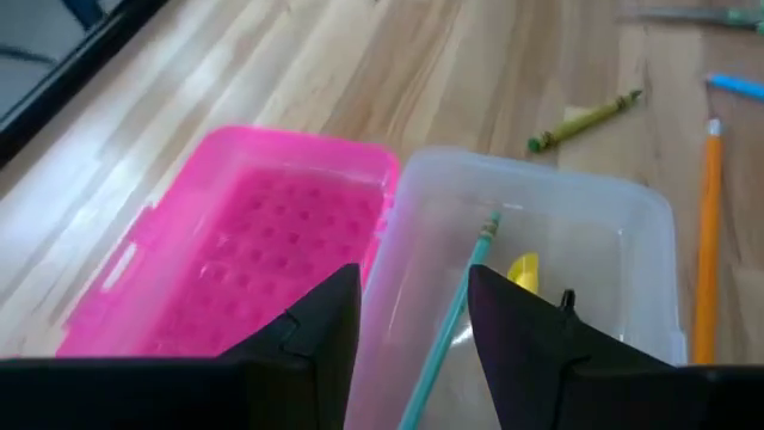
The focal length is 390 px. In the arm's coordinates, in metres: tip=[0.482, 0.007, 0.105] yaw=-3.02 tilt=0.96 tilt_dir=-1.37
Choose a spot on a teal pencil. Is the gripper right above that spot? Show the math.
Teal pencil: at (448, 329)
Going straight down, the gripper lands at: (429, 372)
Error right in the picture ≈ 0.011 m
Error up in the picture ≈ 0.022 m
Picture right, in the arm's axes = (cos(yaw), sin(yaw)) = (cos(-3.02), sin(-3.02)) = (-0.993, -0.121)
Picture up, in the arm's axes = (-sin(yaw), cos(yaw)) = (0.121, -0.993)
Move = error right × picture right + error up × picture up = 0.011 × (-0.993, -0.121) + 0.022 × (0.121, -0.993) = (-0.008, -0.023) m
Target = tip + move = (0.482, 0.007) + (-0.008, -0.023) = (0.474, -0.016) m
Length of the move = √((-0.008)² + (-0.023)²) = 0.024 m
Lined up (within 0.02 m)? 0.024 ≥ 0.02, so no
